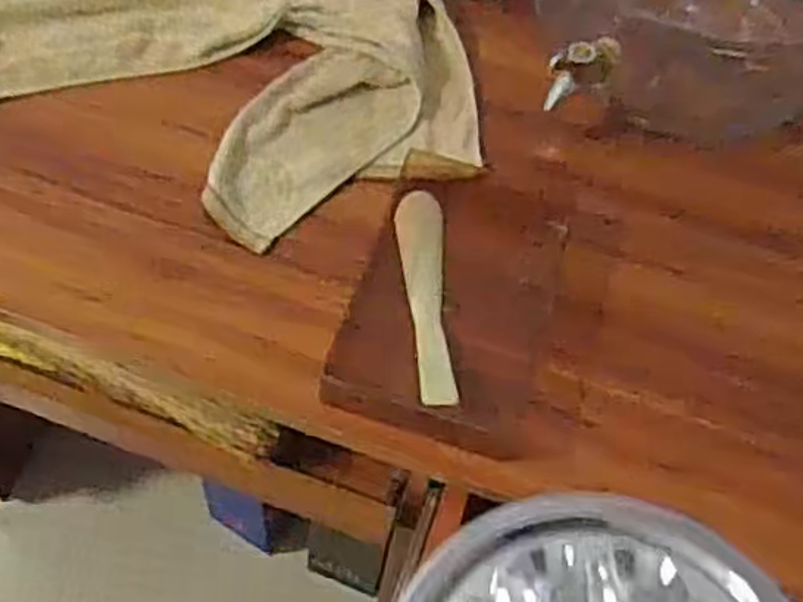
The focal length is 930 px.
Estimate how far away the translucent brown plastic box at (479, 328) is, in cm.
67.6
